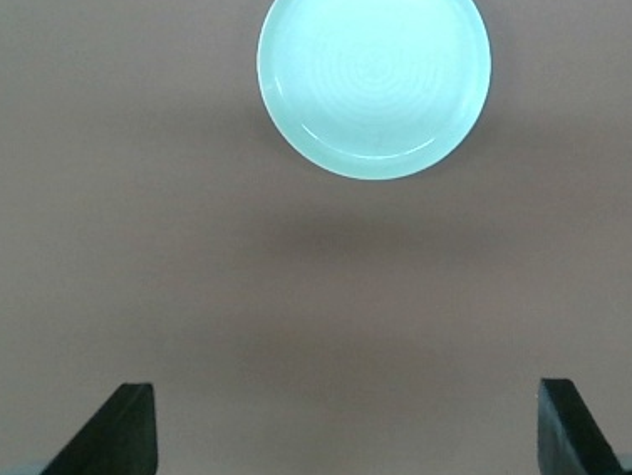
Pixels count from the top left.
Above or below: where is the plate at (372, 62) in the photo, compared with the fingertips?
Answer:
above
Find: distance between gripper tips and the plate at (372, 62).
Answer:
~0.386 metres
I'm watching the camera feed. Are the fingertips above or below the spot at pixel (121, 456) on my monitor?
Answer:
above
